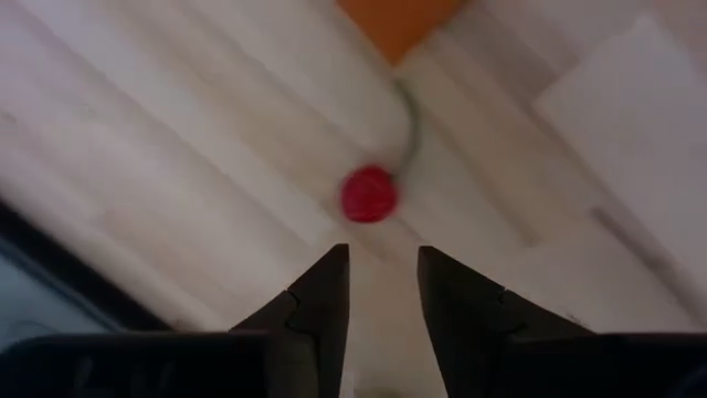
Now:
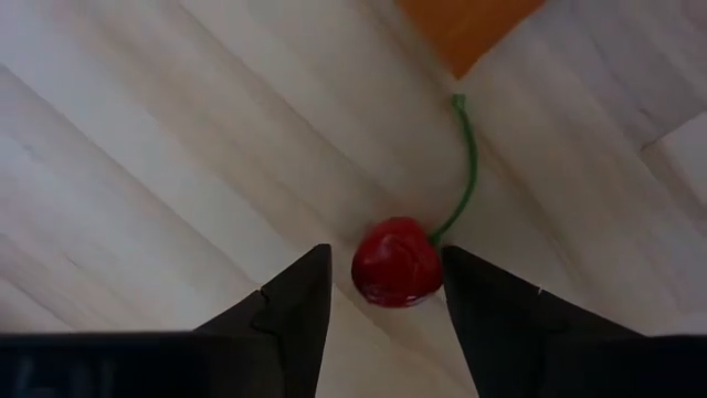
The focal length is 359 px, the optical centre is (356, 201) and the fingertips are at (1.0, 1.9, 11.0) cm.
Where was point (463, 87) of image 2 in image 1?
[399, 73]
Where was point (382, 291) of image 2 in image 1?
[360, 213]
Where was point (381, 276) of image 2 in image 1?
[359, 205]
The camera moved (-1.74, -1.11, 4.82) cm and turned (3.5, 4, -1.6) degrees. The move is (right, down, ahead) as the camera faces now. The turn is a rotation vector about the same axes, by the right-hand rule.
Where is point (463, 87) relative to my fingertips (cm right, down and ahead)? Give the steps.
In image 1: (399, 73)
Lens distortion: small
Corrected for the turn = (399, 73) rotated by (-3.5, -4, 1.6) degrees = (376, 99)
Disparity in x = 376 − 463 = -87 px
Pixels from centre = 376 − 356 = 20 px
Depth = (focal length × move right − pixels from centre × move ahead) / disparity = (359 × (-1.74) − 20 × 4.82) / (-87) = (-624.66 − 96.4) / (-87) = -721.06 / (-87) = 8.3 cm
Right of the camera = (x − centre x) × depth / focal length = (463 − 356) × 8.3 / 359 = 2.5 cm
Down from the camera = (y − centre y) × depth / focal length = (87 − 201) × 8.3 / 359 = -2.6 cm
Offset = (right, down, depth) − fingertips = (2.5, -2.6, 8.3) − (1.0, 1.9, 11.0) = (1.5, -4.5, -2.7) cm
Between the fingers? no
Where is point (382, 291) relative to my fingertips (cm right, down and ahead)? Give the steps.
In image 1: (360, 213)
Lens distortion: small
Corrected for the turn = (360, 213) rotated by (-3.5, -4, 1.6) degrees = (334, 235)
Disparity in y = 235 − 291 = -56 px
Pixels from centre = 235 − 201 = 34 px
Depth = (focal length × move down − pixels from centre × move ahead) / disparity = (359 × (-1.11) − 34 × 4.82) / (-56) = (-398.49 − 163.88) / (-56) = -562.37 / (-56) = 10.0 cm
Right of the camera = (x − centre x) × depth / focal length = (382 − 356) × 10.0 / 359 = 0.7 cm
Down from the camera = (y − centre y) × depth / focal length = (291 − 201) × 10.0 / 359 = 2.5 cm
Offset = (right, down, depth) − fingertips = (0.7, 2.5, 10.0) − (1.0, 1.9, 11.0) = (-0.3, 0.6, -1.0) cm
Between the fingers? yes
